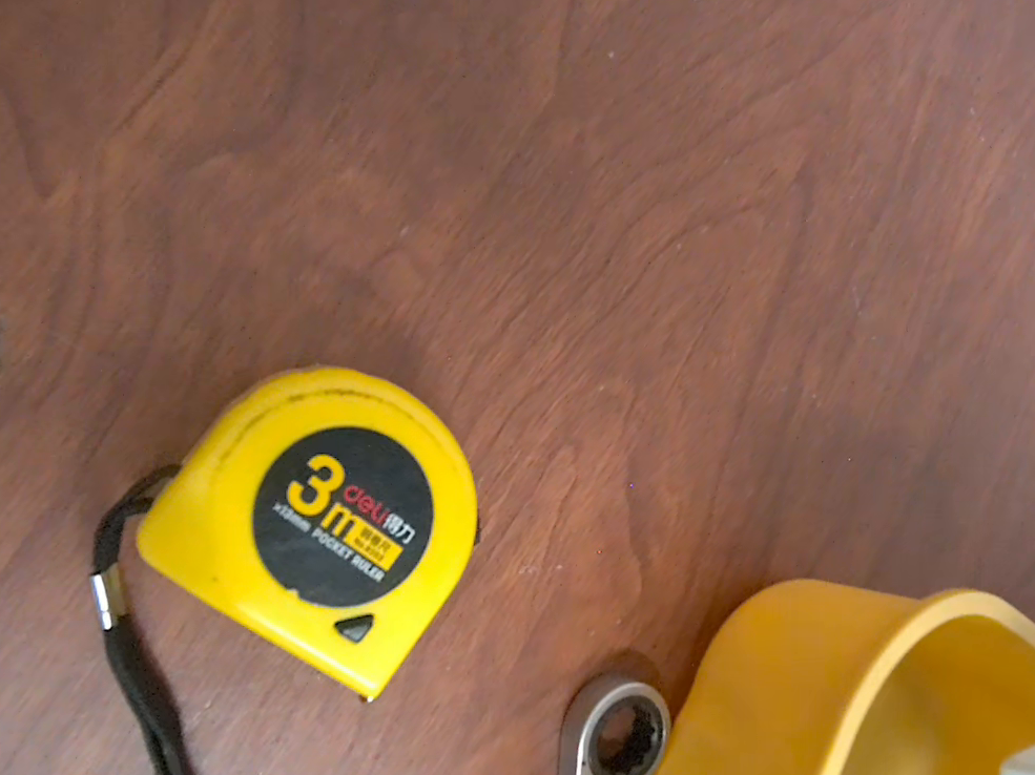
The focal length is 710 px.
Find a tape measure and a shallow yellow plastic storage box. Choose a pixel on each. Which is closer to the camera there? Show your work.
Tape measure: at (312, 520), depth ≈ 13.8 cm
Shallow yellow plastic storage box: at (858, 713), depth ≈ 16.8 cm
Compare the depths: 13.8 < 16.8
Answer: tape measure
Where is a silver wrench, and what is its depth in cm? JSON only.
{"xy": [614, 730], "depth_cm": 21.0}
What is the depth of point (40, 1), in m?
0.13
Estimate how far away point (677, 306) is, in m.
0.21
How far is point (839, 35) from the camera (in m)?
0.23
